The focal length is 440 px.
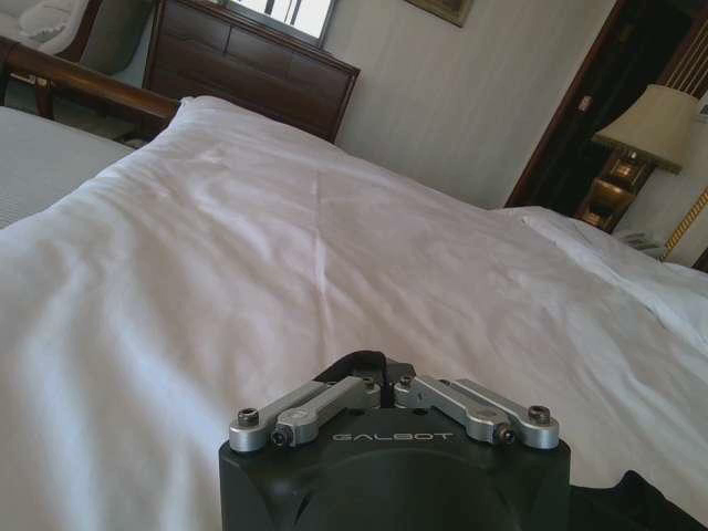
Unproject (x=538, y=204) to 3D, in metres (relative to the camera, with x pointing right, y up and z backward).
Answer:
(1.451, 0.537, -3.477)

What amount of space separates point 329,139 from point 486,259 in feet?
6.987

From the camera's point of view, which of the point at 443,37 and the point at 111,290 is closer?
the point at 111,290

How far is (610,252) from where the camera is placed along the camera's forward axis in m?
1.310

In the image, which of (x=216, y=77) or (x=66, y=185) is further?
(x=216, y=77)

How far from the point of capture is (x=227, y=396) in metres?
0.281

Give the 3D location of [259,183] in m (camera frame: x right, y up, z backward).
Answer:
(-0.156, 0.142, -0.700)

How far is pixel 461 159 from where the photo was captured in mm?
3409

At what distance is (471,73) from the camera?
3142 millimetres

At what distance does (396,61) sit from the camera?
303.6cm

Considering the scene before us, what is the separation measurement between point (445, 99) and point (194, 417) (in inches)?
130.57

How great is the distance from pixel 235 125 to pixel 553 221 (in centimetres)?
106.9

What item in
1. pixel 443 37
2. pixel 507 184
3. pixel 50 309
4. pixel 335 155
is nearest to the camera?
pixel 50 309

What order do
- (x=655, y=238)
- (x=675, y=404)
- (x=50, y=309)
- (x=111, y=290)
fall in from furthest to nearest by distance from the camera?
(x=655, y=238) → (x=675, y=404) → (x=111, y=290) → (x=50, y=309)

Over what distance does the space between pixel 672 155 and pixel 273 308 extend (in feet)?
7.564

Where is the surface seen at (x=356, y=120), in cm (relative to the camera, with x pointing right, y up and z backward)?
(0.2, 110.1, -317.2)

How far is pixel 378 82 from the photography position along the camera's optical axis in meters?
3.083

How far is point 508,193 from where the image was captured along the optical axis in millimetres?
3582

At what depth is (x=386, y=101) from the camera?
3146 millimetres

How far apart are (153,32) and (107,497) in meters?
2.761

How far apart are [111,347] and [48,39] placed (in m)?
2.625

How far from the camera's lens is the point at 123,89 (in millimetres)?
1156

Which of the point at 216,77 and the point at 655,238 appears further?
the point at 216,77
